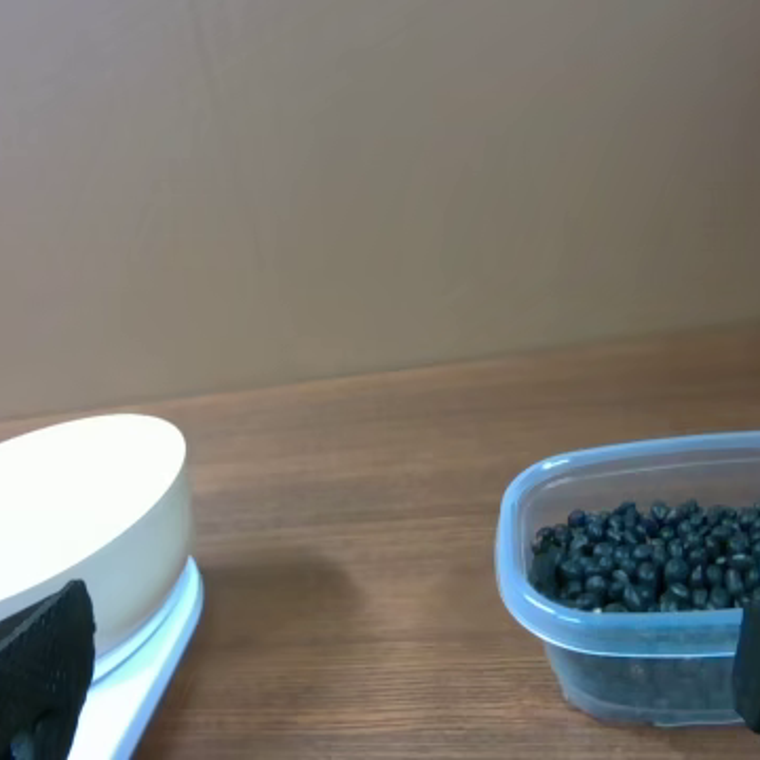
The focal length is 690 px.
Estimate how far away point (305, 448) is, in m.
0.544
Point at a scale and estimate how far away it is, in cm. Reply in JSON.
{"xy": [134, 668], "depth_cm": 32.6}
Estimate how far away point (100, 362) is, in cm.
67.7
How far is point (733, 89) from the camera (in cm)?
52.0
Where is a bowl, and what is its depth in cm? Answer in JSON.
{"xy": [49, 509], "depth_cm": 40.6}
